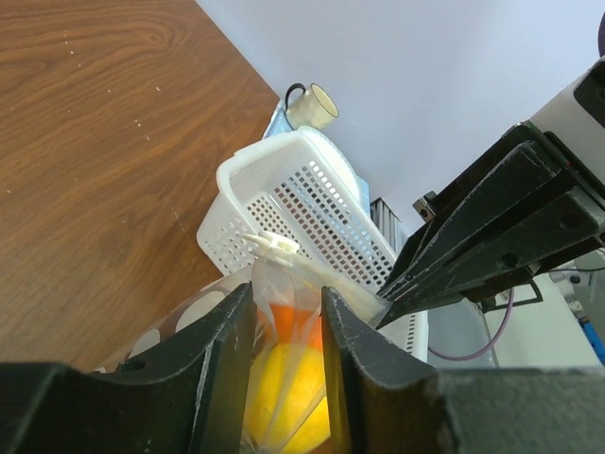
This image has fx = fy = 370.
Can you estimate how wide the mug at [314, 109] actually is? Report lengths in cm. 11.3
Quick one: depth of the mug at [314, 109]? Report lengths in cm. 76.7
